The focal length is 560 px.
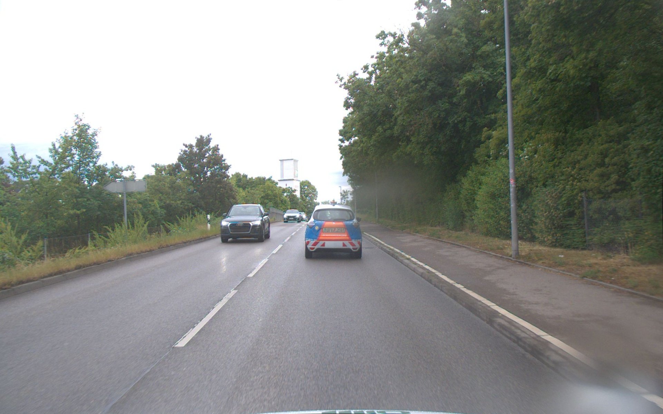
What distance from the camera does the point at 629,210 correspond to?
43.6 ft

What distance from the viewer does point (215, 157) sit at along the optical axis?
39421 mm

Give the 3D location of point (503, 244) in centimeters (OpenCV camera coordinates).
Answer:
(483, 114, 1617)

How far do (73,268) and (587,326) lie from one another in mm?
10396

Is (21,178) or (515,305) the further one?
(21,178)

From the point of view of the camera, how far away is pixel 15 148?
1066 inches

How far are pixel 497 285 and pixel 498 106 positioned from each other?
1791 cm

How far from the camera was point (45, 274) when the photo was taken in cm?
1105

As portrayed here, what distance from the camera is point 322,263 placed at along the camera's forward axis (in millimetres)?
15459

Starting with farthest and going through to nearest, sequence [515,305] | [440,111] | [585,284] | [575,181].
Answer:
[440,111]
[575,181]
[585,284]
[515,305]

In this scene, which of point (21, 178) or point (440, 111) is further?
point (21, 178)

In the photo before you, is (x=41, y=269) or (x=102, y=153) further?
(x=102, y=153)

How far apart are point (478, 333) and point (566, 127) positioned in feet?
40.0

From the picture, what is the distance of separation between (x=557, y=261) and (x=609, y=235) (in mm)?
1777

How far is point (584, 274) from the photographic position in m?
10.0

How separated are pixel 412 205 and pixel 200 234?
17.5m

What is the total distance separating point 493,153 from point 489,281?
12.4m

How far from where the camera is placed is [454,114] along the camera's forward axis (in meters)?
24.7

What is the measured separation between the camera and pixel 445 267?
12699 mm

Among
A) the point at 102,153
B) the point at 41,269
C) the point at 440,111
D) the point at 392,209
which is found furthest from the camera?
the point at 392,209

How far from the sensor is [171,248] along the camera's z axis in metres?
19.8

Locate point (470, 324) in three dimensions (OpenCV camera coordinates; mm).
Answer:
(1713, 1478, 7178)

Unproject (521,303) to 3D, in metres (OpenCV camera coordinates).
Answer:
(2.66, 1.37, 8.04)
